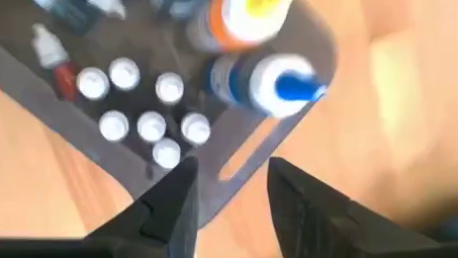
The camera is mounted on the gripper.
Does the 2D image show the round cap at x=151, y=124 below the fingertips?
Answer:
No.
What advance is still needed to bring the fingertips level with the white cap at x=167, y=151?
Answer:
I'd say 10.9 centimetres.
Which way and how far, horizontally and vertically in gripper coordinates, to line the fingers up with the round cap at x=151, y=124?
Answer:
Shift 4.0 centimetres left and 2.3 centimetres down.
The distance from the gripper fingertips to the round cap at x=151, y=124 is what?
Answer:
About 11.6 centimetres from the round cap at x=151, y=124.
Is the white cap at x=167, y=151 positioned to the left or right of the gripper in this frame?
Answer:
Left, judging by the image.
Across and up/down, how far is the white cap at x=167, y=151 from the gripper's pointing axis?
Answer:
Move 3.0 centimetres left and 4.3 centimetres down.
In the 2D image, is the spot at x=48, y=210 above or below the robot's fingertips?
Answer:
In the 2D image, the spot at x=48, y=210 is below the robot's fingertips.
